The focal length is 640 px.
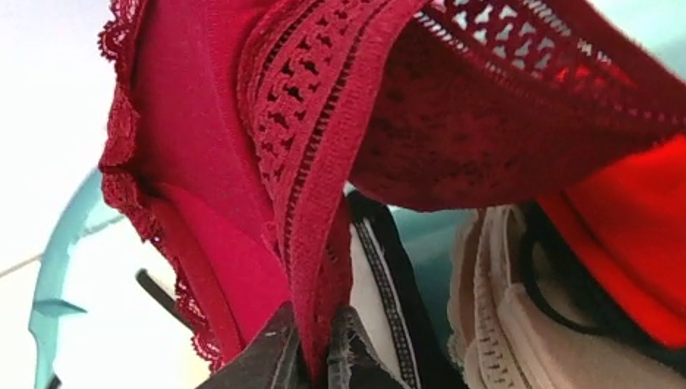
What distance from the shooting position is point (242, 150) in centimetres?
12.7

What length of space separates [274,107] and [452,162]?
0.059m

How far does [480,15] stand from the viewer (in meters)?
0.124

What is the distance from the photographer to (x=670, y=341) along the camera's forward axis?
0.574 feet

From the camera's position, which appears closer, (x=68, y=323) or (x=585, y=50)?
(x=585, y=50)

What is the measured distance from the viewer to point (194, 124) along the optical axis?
0.491 ft

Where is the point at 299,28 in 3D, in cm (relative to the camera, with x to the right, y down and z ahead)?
(-0.8, -2.9, 11.4)

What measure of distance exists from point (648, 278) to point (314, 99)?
0.125m

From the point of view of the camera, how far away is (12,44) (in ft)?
1.019

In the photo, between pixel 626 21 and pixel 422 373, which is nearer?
pixel 422 373

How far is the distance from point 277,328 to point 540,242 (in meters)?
0.122

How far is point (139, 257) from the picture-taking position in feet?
0.893

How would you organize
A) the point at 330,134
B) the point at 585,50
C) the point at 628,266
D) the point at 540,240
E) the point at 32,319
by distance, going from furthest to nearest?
the point at 32,319, the point at 540,240, the point at 628,266, the point at 585,50, the point at 330,134

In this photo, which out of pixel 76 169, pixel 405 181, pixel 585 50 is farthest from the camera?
pixel 76 169

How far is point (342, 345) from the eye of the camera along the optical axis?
0.110 m

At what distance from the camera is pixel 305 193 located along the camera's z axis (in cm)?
10.4

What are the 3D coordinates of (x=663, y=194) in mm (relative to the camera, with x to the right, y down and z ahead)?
(99, 0, 196)

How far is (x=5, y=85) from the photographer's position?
1.074ft

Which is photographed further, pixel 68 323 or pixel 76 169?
pixel 76 169

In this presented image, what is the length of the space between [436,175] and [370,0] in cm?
5.9

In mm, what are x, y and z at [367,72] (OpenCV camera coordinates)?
(4, -19, 101)

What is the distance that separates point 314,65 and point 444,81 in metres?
0.037

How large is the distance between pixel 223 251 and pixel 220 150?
0.033m
